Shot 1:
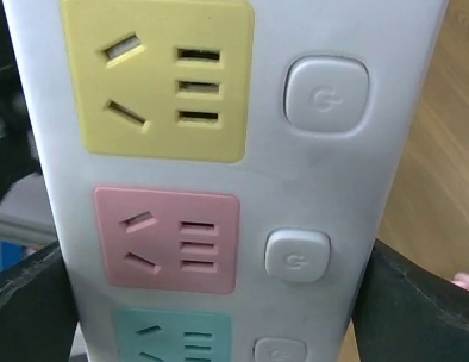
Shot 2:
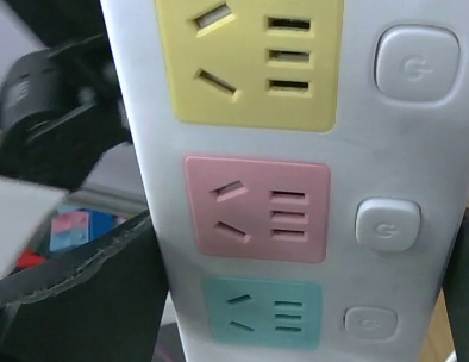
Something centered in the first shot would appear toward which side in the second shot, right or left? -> Right
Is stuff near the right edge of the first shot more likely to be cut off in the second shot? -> Yes
